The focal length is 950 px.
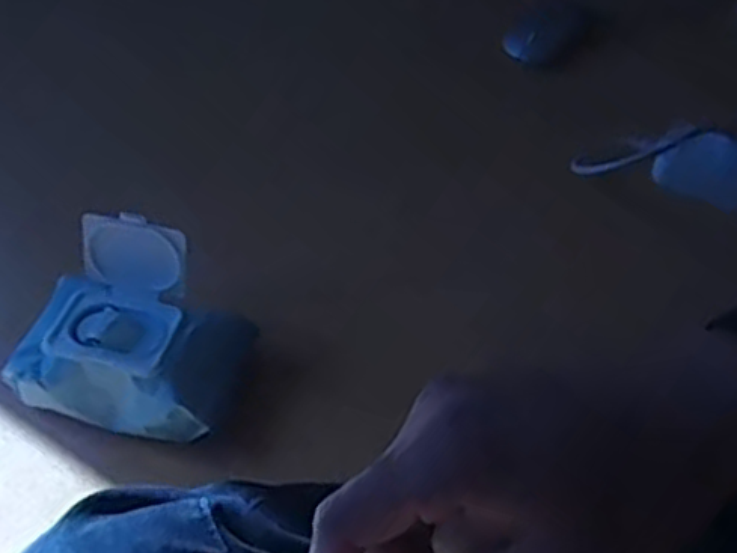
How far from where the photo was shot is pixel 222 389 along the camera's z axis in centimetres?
71.8

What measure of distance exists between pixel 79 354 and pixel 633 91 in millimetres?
589

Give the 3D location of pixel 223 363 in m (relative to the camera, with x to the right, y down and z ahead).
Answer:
(-0.111, 0.067, 0.724)

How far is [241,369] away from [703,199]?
43.1cm

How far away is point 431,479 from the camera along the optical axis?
27.8 centimetres

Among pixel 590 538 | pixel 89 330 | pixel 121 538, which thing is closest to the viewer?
pixel 590 538

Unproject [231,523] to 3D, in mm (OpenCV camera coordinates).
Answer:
(-65, 117, 446)

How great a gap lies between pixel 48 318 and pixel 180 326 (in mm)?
106

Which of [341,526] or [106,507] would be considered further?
[106,507]

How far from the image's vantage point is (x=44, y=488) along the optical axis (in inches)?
27.38

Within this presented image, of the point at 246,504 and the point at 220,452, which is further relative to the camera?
the point at 220,452

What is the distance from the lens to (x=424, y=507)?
28.1cm

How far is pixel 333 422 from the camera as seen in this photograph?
0.762 m

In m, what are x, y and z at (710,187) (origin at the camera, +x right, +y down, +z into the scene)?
(0.298, -0.077, 0.826)

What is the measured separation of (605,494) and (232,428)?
47.0cm

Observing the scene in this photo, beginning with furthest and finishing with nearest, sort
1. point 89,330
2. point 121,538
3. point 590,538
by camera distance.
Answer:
1. point 89,330
2. point 121,538
3. point 590,538

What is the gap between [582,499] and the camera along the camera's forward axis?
277 millimetres

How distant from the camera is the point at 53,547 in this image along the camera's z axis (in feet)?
1.424

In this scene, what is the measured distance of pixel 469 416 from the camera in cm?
28.1

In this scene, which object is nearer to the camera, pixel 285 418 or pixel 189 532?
pixel 189 532

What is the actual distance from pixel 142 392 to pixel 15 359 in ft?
0.367

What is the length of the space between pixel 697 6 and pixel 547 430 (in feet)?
3.140

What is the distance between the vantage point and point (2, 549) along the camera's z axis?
0.671 metres
